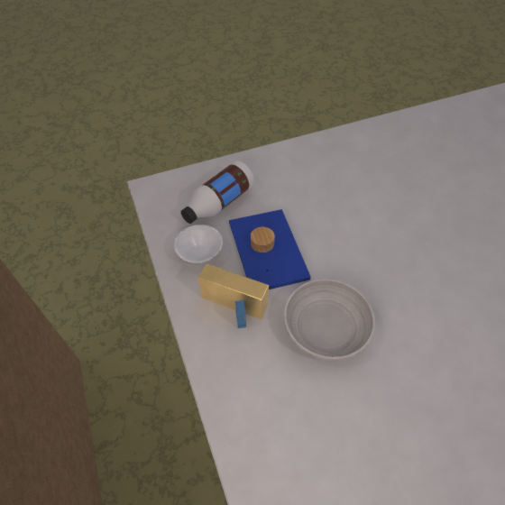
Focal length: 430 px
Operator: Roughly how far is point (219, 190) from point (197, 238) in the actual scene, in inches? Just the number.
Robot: 3.9
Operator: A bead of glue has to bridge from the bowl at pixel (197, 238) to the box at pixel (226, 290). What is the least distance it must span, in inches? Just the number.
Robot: 1.1
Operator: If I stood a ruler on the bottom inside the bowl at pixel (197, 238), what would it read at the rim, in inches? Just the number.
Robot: 1.1
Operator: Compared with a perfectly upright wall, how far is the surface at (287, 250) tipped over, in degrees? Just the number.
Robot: 90
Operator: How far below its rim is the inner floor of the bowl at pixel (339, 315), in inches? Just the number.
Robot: 1.2
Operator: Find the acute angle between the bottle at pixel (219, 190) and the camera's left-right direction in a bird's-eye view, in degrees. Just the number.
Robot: 48
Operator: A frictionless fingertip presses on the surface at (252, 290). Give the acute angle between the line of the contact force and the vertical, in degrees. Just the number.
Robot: 1
